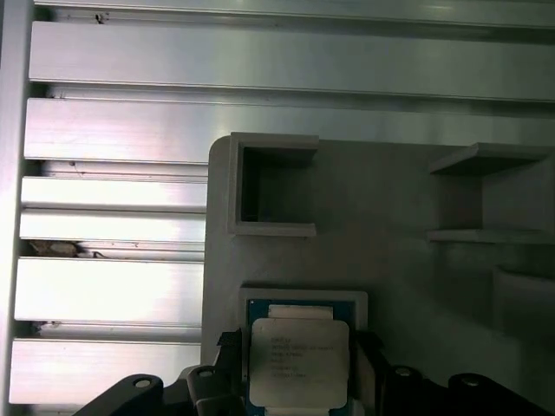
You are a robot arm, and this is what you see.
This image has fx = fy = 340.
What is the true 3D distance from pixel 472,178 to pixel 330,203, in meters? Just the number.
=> 0.07
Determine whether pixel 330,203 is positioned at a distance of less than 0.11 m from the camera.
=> No.
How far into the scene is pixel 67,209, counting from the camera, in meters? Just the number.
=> 0.17
